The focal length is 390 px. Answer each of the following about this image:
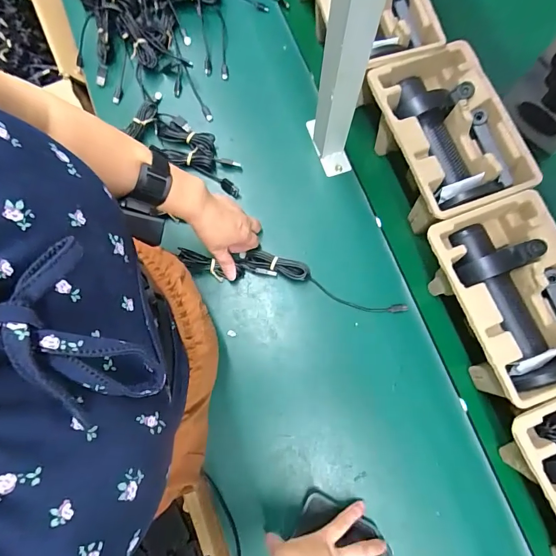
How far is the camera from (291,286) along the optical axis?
564 mm

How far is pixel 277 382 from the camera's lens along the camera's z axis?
0.541m

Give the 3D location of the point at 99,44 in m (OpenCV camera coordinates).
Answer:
(-0.290, -0.380, 0.640)

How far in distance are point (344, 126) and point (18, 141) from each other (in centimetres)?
43.8

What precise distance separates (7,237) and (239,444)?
0.431m

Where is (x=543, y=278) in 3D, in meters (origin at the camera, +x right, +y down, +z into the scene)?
(0.314, 0.001, 0.464)

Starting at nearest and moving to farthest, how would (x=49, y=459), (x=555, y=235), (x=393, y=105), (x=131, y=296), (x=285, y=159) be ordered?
1. (x=49, y=459)
2. (x=131, y=296)
3. (x=555, y=235)
4. (x=393, y=105)
5. (x=285, y=159)

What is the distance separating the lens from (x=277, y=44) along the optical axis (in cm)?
65.3

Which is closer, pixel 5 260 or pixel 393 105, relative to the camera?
pixel 5 260

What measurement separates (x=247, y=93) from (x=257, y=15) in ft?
0.477

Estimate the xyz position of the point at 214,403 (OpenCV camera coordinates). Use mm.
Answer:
(-87, 171, 539)

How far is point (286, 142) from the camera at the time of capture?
0.626 metres

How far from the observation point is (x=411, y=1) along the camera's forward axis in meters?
0.560

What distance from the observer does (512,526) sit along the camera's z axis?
49.6 cm

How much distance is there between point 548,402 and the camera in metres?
0.430

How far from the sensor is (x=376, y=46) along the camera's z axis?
530mm

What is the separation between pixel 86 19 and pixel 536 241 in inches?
30.18

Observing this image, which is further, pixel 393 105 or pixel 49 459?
pixel 393 105

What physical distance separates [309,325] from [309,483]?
20.3cm

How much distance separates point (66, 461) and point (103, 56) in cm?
68.8

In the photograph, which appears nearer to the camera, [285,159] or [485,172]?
[485,172]

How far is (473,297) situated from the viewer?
1.504ft

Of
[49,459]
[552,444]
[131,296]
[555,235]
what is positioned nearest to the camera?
[49,459]
